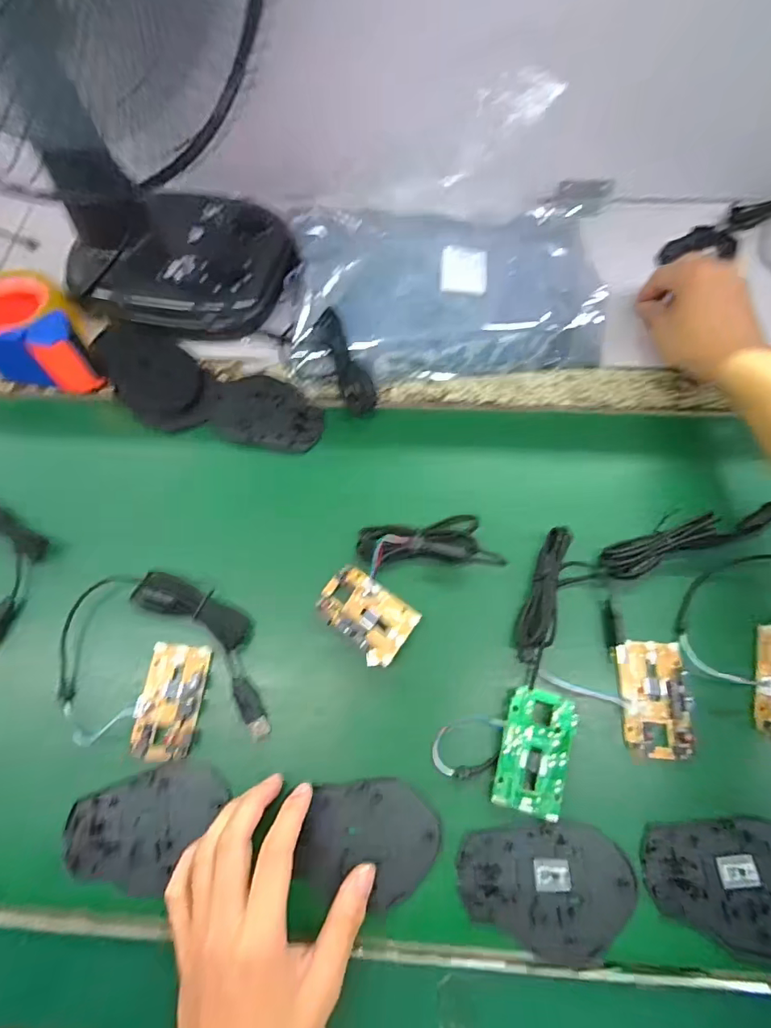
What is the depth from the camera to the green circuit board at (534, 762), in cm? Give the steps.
Edge pixels: (546, 690), (523, 814)
Physical size parallel to the image plane ≈ 8.8 cm
Size in pixels = √((546 - 523)² + (814 - 690)²) = 126 px
Focal length ≈ 480 px
Depth = focal length × physical size / size in pixels = 480 × 8.8 / 126 = 33.5 cm
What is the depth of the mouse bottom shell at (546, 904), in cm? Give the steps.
Edge pixels: (457, 890), (637, 890)
Physical size parallel to the image plane ≈ 11.5 cm
Size in pixels = 637 - 457 = 180 px
Depth = focal length × physical size / size in pixels = 480 × 11.5 / 180 = 30.7 cm
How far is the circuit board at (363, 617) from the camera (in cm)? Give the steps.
Edge pixels: (324, 587), (403, 646)
Physical size parallel to the image plane ≈ 7.7 cm
Size in pixels = √((403 - 324)² + (646 - 587)²) = 99 px
Depth = focal length × physical size / size in pixels = 480 × 7.7 / 99 = 37.3 cm
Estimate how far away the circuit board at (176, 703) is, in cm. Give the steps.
Edge pixels: (184, 644), (157, 763)
Physical size parallel to the image plane ≈ 9.1 cm
Size in pixels = √((184 - 157)² + (763 - 644)²) = 122 px
Depth = focal length × physical size / size in pixels = 480 × 9.1 / 122 = 35.8 cm
